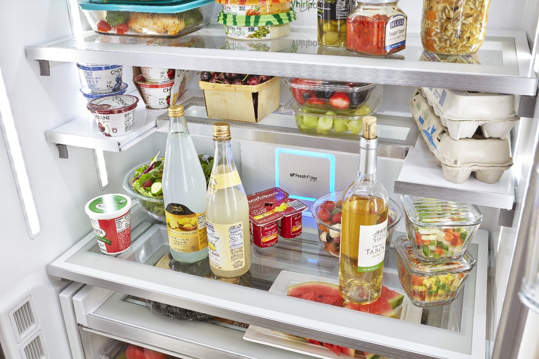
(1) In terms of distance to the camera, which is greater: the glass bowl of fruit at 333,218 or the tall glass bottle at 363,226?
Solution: That's the glass bowl of fruit.
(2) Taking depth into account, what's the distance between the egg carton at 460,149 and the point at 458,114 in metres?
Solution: roughly 0.05 meters
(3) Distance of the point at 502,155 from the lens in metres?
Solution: Estimated at 1.15 meters.
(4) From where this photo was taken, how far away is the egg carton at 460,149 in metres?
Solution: Depth: 1.15 meters.
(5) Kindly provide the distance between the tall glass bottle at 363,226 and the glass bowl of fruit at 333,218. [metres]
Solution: That's roughly 0.21 meters.
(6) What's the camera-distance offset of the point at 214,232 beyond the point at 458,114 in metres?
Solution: Roughly 0.23 meters farther from the camera.
